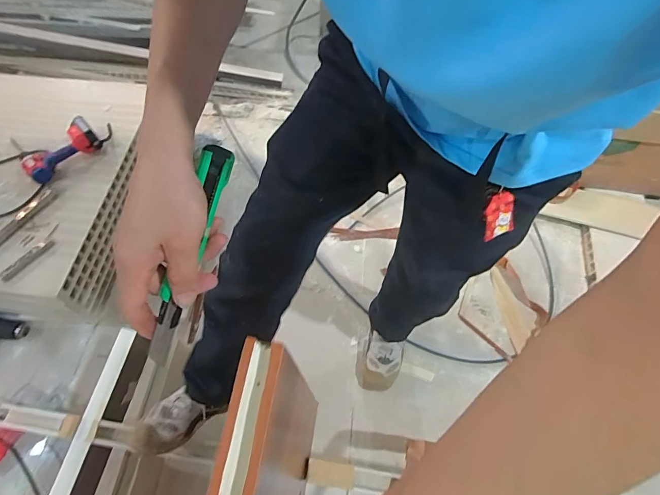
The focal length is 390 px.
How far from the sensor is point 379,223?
1.395 m

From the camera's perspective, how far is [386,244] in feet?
4.467

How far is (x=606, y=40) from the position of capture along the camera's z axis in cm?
20.0

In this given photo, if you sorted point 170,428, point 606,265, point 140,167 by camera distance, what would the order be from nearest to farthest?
point 140,167 < point 170,428 < point 606,265

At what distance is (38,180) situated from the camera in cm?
114.0

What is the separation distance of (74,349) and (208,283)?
1.089m

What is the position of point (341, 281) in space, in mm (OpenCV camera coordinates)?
(34, 110, 1316)

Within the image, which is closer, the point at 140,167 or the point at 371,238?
the point at 140,167

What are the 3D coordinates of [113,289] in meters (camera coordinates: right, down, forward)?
(-0.727, 0.140, 1.278)

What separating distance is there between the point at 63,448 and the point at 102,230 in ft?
1.971

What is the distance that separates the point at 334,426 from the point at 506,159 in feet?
2.890

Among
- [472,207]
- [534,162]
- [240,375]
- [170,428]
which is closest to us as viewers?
[240,375]

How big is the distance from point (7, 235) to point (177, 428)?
813 mm

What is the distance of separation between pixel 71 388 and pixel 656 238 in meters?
1.361

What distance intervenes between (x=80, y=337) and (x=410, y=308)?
1017mm

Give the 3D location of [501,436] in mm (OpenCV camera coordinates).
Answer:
(94, 104, 231)

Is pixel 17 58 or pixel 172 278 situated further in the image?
pixel 17 58

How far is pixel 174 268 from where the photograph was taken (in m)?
0.302

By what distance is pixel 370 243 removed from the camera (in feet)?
4.510

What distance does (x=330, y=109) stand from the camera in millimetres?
512

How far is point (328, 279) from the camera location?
1317mm

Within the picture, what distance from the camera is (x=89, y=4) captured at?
1.540 m

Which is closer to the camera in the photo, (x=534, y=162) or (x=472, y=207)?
(x=534, y=162)
